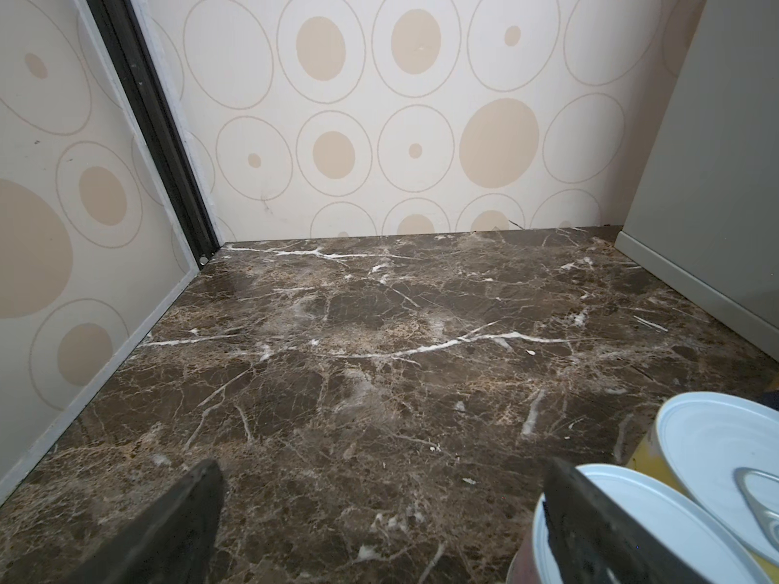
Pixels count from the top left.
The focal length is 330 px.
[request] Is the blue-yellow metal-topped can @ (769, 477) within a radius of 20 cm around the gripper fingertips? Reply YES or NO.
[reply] YES
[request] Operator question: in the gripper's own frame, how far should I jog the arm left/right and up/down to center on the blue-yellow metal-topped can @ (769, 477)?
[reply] 15.9 cm right / 3.6 cm down
